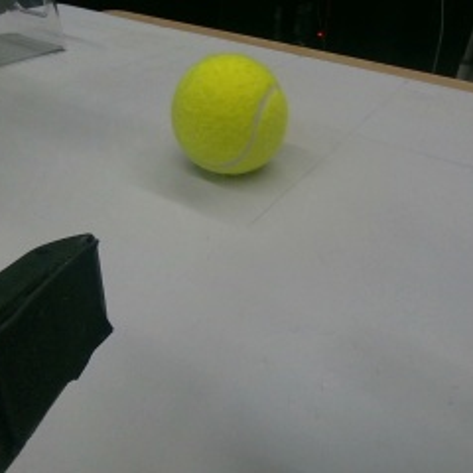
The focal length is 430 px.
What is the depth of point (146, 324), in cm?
16.6
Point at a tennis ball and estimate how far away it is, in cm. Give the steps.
Location: (229, 113)
Endpoints: (229, 54), (229, 174)
Size in the image = 174 - 54 = 120 px
Real size ≈ 6.2 cm
Depth = focal length * real size / size in the image = 430 * 6.2 / 120 = 22.2 cm
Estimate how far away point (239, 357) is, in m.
0.16
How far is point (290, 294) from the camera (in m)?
0.18
